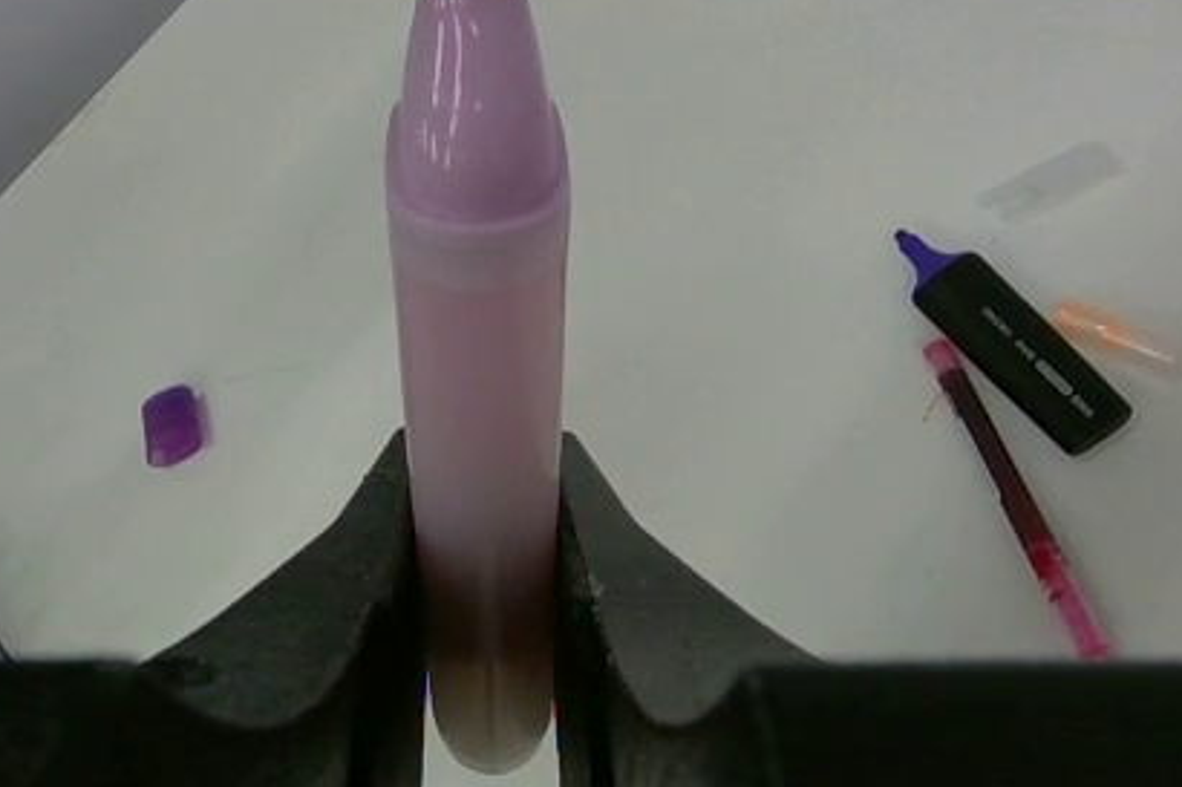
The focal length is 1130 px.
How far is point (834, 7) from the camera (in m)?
0.48
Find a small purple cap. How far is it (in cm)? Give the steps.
Location: (177, 410)
Opposite edges: (171, 388), (178, 462)
Span in the image = √((178 − 171)² + (462 − 388)²) = 74 px
Real span ≈ 3.5 cm
Depth = focal length × real span ÷ span in the image = 1130 × 3.5 ÷ 74 = 53.4 cm
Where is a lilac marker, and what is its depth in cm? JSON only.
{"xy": [480, 180], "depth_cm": 8.2}
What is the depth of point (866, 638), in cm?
34.8
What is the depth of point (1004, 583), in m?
0.34
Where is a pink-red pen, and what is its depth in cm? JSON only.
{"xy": [1021, 511], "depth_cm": 34.1}
